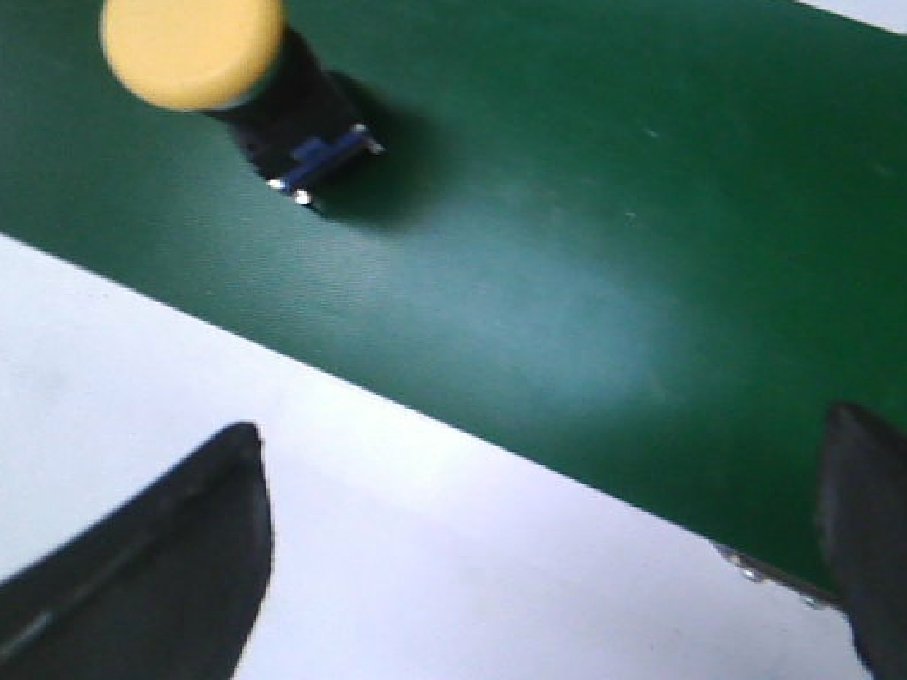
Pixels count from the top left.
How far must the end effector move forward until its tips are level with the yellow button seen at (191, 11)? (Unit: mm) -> About 72 mm.
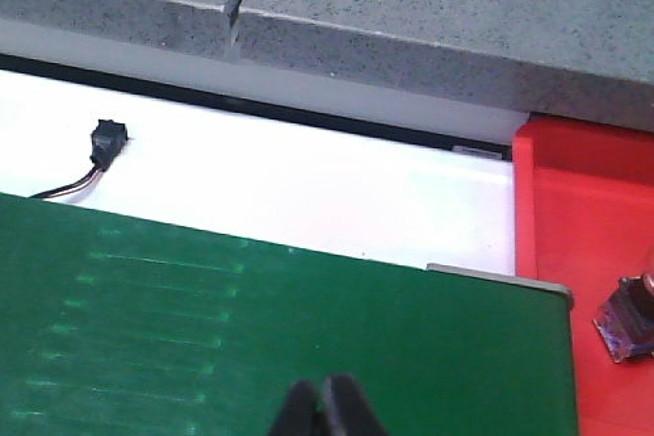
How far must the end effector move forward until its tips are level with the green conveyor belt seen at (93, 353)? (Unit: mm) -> About 171 mm.
